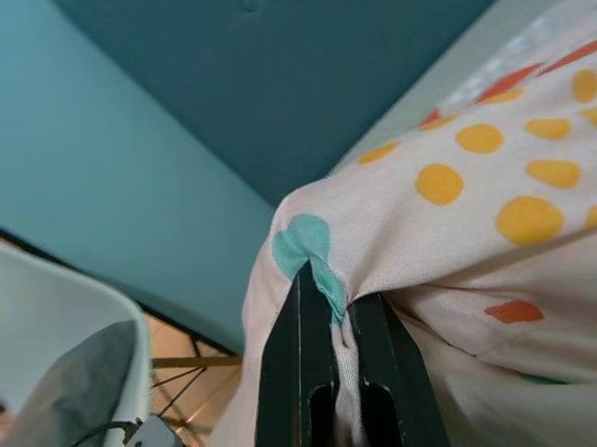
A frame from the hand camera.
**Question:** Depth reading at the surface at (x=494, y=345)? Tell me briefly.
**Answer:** 9.1 cm.

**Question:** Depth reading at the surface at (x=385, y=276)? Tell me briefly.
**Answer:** 8.4 cm.

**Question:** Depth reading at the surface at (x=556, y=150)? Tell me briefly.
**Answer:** 10.0 cm.

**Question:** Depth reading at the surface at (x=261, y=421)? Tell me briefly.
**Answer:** 6.4 cm.

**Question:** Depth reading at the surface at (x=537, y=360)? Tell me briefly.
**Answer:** 8.7 cm.

